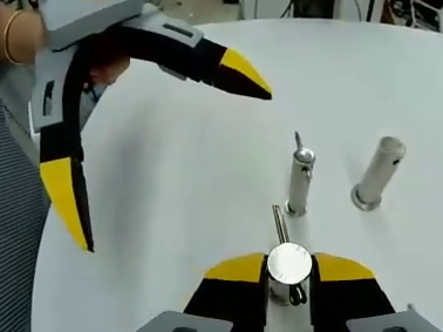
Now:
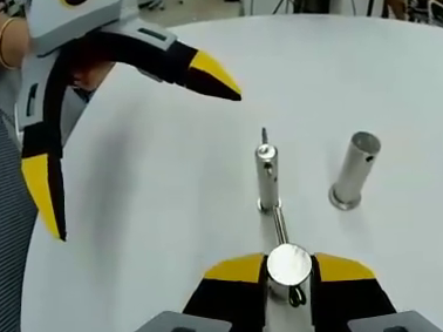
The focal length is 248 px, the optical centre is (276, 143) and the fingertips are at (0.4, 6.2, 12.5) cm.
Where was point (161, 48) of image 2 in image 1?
[188, 45]
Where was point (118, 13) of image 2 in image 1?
[141, 8]
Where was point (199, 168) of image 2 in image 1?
[222, 169]
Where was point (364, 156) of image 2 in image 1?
[391, 160]
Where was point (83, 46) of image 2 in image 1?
[102, 41]
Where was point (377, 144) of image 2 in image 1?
[403, 149]
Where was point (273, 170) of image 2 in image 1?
[310, 173]
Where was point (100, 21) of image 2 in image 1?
[122, 15]
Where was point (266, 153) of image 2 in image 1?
[306, 156]
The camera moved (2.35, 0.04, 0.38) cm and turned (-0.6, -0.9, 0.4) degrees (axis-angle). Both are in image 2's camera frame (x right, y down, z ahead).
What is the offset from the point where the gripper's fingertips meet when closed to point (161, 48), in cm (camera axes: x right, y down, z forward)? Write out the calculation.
Match in image 1: (188, 45)
Lens distortion: too large to triangulate
Estimated depth ≈ 16.1 cm
Right of the camera ≈ -8.7 cm
Down from the camera ≈ -7.1 cm
From the fingertips = (right, down, depth) - fingertips = (-8.7, -7.1, 16.1) - (0.4, 6.2, 12.5) = (-9.1, -13.3, 3.6) cm
Between the fingers? no
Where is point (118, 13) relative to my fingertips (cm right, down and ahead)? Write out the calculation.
Match in image 1: (141, 8)
Lens distortion: too large to triangulate
Estimated depth ≈ 14.4 cm
Right of the camera ≈ -12.3 cm
Down from the camera ≈ -10.2 cm
From the fingertips = (right, down, depth) - fingertips = (-12.3, -10.2, 14.4) - (0.4, 6.2, 12.5) = (-12.7, -16.4, 1.9) cm
Between the fingers? no
